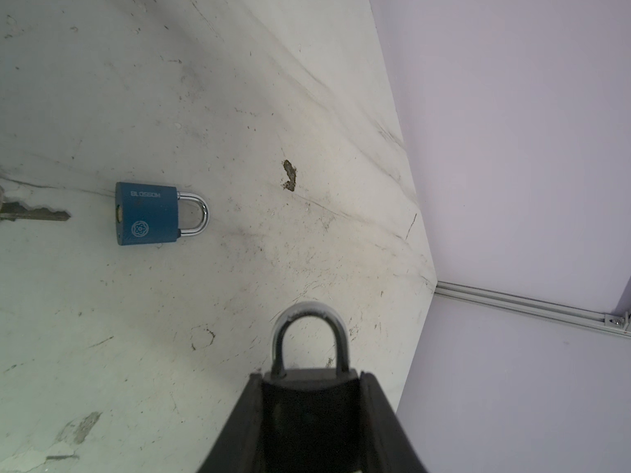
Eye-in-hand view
> In a depth map where nearer surfaces are rendered brighter, which of the dark padlock at (311,398) or the blue padlock at (146,204) would appear brighter?
the dark padlock
> Using a camera frame where z increases straight out from the lens, is the z value of the blue padlock at (146,204) smaller than that of the dark padlock at (311,398)?
no
> Suppose the image were accidentally flipped horizontally. Would the dark padlock at (311,398) then show up to the left or right of the blue padlock at (146,204)?
left
